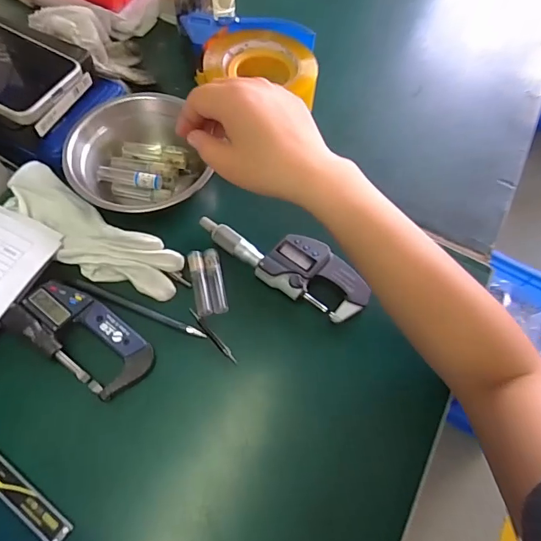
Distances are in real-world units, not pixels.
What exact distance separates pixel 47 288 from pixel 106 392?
3.88 inches

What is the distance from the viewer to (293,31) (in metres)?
0.439

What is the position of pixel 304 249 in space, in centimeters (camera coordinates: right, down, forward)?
(3.1, -1.9, 36.2)

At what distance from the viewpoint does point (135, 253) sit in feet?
1.184

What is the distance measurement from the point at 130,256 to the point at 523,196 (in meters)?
1.388

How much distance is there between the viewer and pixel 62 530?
284 millimetres

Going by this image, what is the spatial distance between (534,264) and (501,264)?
42.0cm

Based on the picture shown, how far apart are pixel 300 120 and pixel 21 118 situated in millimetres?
221

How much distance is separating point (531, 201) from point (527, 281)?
1.886 feet

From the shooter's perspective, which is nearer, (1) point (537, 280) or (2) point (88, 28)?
(2) point (88, 28)

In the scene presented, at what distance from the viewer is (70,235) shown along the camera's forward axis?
1.201ft

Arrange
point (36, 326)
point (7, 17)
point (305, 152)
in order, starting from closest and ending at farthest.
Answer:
1. point (305, 152)
2. point (36, 326)
3. point (7, 17)

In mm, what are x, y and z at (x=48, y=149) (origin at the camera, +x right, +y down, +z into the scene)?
(-197, -109, 387)

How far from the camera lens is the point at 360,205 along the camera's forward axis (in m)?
0.269

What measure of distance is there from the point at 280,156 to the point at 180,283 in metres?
0.150

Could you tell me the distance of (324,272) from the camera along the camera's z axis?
1.178ft

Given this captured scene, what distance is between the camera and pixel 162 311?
35.7 centimetres

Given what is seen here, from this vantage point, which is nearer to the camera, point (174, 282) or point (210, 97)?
point (210, 97)

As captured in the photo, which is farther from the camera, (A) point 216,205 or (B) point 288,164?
(A) point 216,205

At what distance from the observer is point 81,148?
38.0 centimetres

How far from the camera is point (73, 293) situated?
0.346m

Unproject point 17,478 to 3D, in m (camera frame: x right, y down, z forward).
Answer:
(-0.174, 0.144, 0.299)

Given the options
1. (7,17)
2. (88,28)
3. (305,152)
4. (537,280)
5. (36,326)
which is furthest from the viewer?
(537,280)
